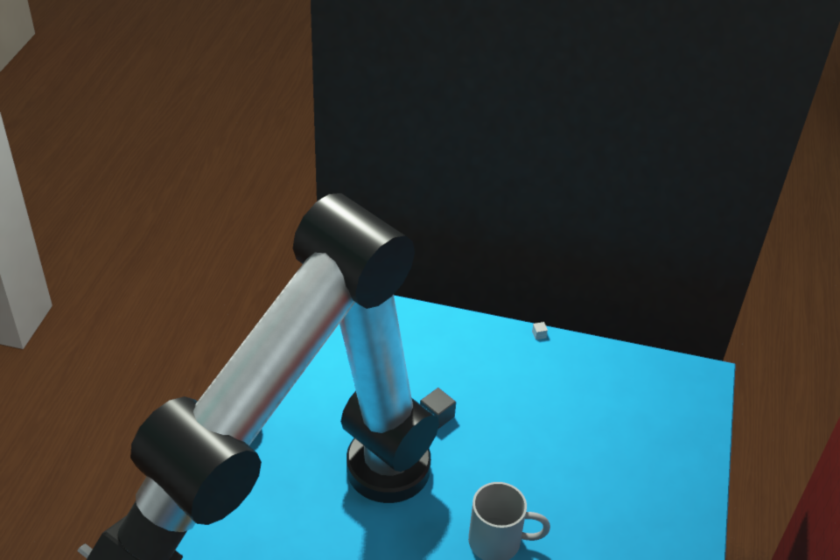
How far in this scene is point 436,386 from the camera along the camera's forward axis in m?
1.80

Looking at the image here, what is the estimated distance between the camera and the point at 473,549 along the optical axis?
157.7 cm

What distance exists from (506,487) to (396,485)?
0.530 ft

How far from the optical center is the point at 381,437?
1550 millimetres

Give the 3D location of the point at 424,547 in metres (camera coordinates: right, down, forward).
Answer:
(0.007, 0.376, 1.584)

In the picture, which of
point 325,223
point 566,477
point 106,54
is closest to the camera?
point 325,223

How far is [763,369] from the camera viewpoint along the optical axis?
9.865 feet

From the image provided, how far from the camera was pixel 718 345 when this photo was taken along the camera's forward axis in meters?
2.07

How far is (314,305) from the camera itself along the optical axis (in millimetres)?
1235

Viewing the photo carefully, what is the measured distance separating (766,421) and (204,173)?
5.946 ft

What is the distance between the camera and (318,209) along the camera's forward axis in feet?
4.18

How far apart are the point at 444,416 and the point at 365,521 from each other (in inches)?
8.34

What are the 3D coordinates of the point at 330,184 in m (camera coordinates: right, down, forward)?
(-0.161, -0.172, 2.023)

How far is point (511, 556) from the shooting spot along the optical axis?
5.159 ft

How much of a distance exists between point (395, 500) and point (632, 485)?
0.35 meters

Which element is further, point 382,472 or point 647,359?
point 647,359

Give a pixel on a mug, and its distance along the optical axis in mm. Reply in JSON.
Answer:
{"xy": [500, 512], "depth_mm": 1606}

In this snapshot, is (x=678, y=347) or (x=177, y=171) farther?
(x=177, y=171)
